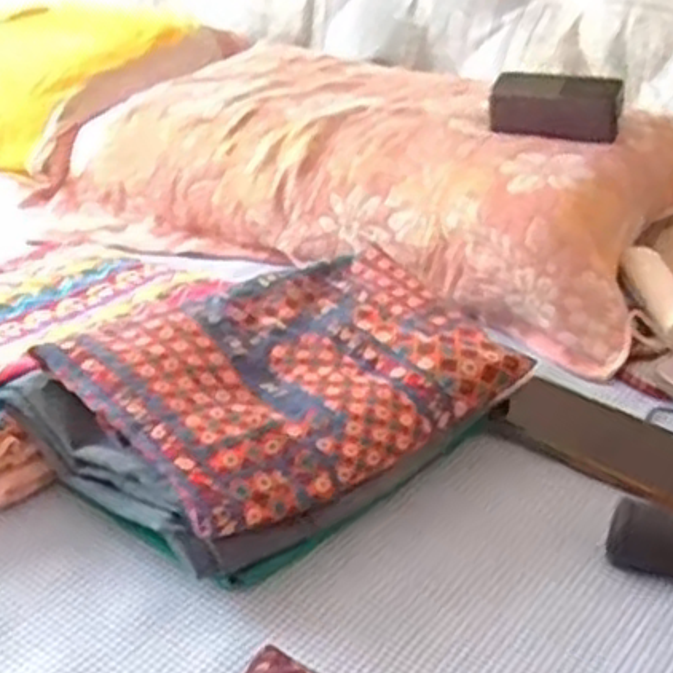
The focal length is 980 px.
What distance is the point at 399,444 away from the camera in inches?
25.74

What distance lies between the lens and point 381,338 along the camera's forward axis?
0.73 m

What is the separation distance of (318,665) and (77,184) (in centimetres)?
76.8

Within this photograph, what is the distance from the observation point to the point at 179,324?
2.327 feet

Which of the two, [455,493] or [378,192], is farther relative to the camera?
[378,192]

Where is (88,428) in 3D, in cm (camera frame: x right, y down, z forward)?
(-16.7, 6.2, 66.6)

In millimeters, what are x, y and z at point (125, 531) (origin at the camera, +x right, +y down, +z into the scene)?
(-138, 128, 637)

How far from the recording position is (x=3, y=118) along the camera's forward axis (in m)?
1.23

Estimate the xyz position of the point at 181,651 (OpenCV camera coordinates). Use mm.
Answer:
(-91, 185, 566)

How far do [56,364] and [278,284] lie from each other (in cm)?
18.6

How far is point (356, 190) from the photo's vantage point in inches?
38.43

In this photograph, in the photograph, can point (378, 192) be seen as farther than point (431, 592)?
Yes

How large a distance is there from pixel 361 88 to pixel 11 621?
0.77 meters

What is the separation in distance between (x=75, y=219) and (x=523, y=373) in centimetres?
59.7

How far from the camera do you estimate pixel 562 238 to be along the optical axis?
0.87m

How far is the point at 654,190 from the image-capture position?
103.5cm

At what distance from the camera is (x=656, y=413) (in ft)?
2.56

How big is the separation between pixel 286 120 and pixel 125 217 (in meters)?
0.21

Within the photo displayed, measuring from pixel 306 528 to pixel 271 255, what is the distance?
0.44 meters

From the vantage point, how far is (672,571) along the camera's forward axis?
0.62m

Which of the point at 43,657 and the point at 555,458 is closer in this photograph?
the point at 43,657

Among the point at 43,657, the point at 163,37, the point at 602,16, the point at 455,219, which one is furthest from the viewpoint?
the point at 163,37

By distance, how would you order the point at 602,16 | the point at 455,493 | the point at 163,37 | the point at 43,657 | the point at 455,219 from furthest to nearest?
1. the point at 163,37
2. the point at 602,16
3. the point at 455,219
4. the point at 455,493
5. the point at 43,657
